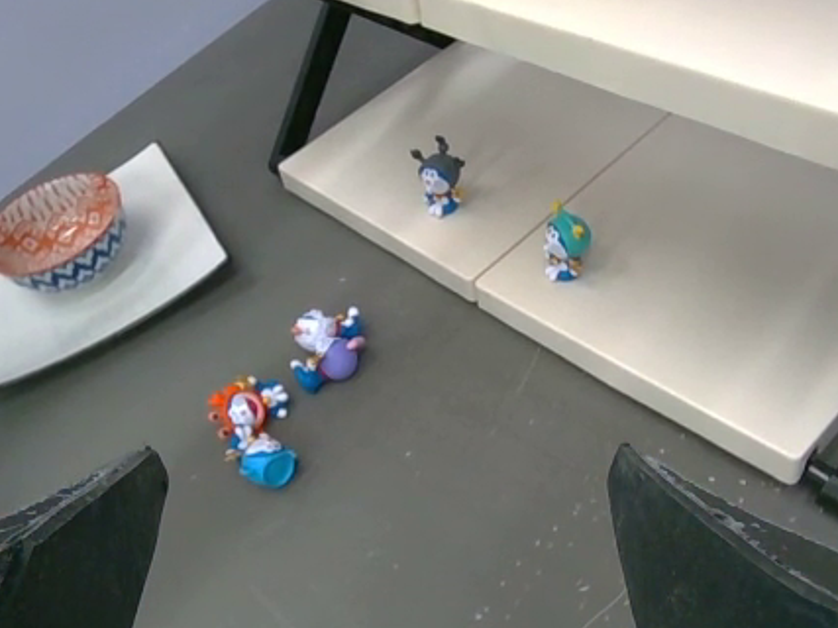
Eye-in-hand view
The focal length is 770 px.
If the orange toy at pixel (250, 417) were packed so it is in the same image column as the dark toy at pixel (440, 175), would that mean pushing it right?
=> yes
If this photo were rotated a quarter turn anticlockwise, which part would the orange toy at pixel (250, 417) end up in, bottom or top?
=> bottom
If the dark toy at pixel (440, 175) and the green toy at pixel (566, 242) were packed into a tray keeping their left-to-right order from the photo, which end would the green toy at pixel (566, 242) go in, right or left?
=> right
Suppose the image is rotated 180 degrees. Which of the dark toy at pixel (440, 175) or the purple toy at pixel (330, 344) would end up nearer the bottom edge?
=> the dark toy
If the green toy at pixel (566, 242) is struck on the side facing away from the purple toy at pixel (330, 344), which way does it get knocked from the camera's view, right or left?
=> left
